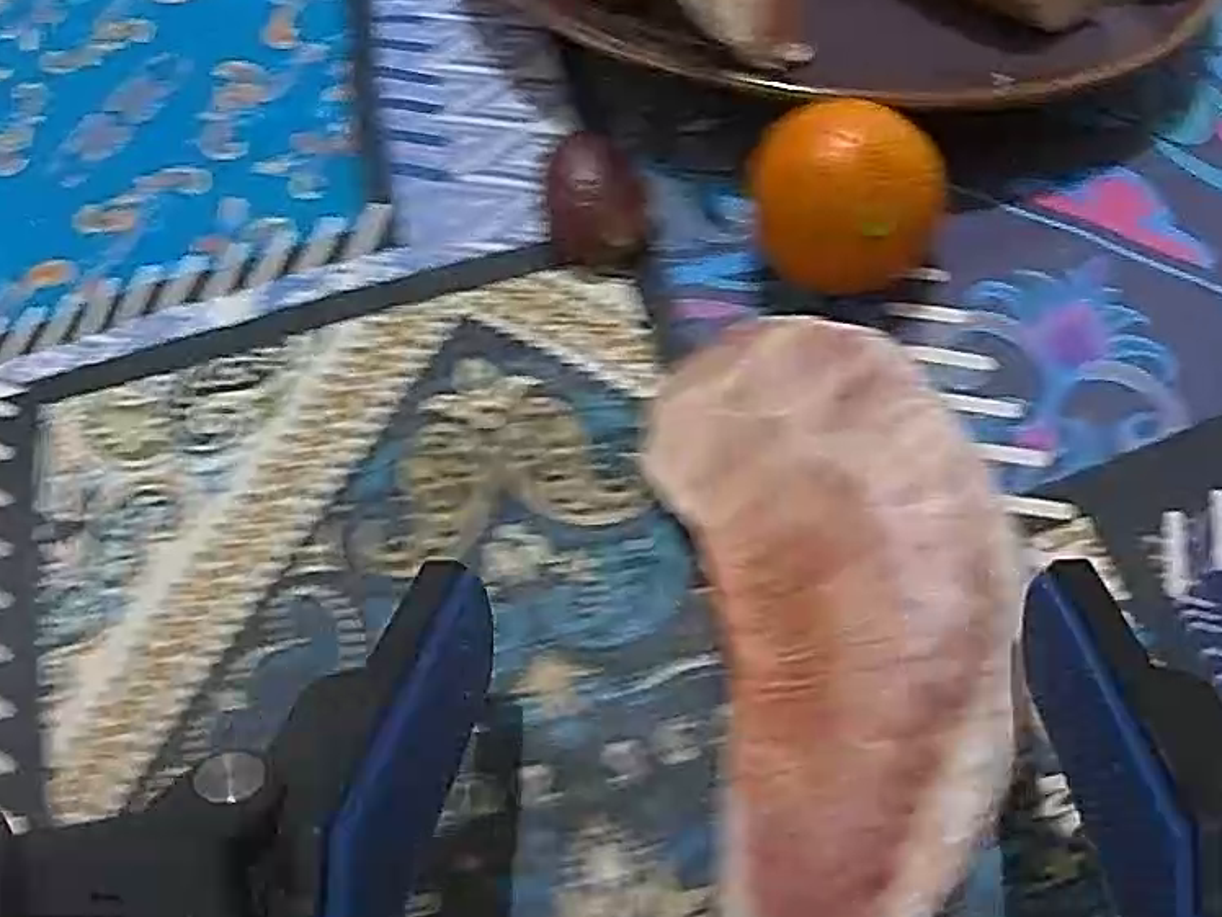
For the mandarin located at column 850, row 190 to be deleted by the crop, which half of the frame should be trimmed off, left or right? Right.
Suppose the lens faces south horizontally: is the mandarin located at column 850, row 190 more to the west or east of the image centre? West.
